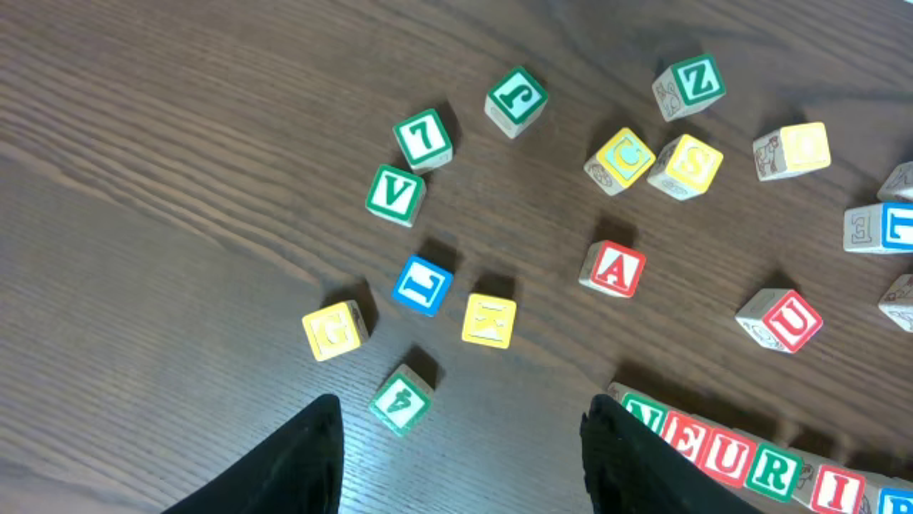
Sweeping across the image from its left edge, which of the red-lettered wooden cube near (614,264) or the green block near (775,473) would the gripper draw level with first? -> the red-lettered wooden cube
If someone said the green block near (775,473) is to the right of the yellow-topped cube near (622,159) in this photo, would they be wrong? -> no
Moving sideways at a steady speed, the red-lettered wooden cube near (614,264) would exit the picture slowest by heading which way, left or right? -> left
